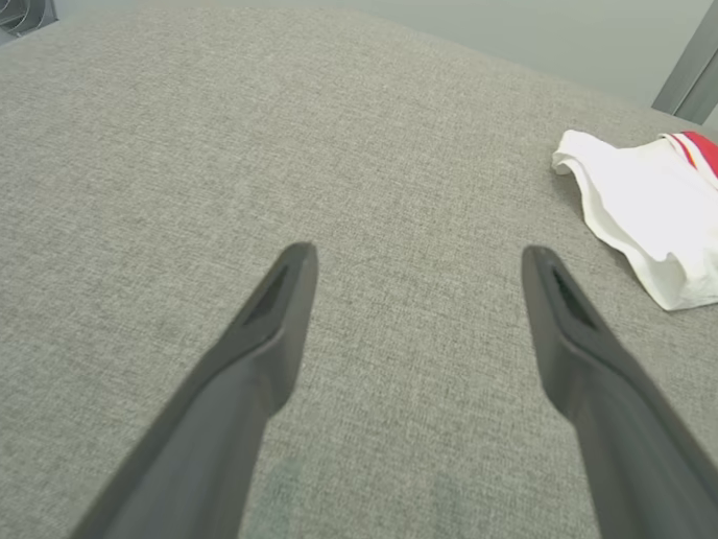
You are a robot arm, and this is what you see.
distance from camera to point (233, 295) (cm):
19
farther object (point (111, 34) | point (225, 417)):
point (111, 34)
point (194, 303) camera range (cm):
19
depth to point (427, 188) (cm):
24
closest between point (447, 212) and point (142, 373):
point (142, 373)
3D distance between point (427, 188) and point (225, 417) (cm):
19
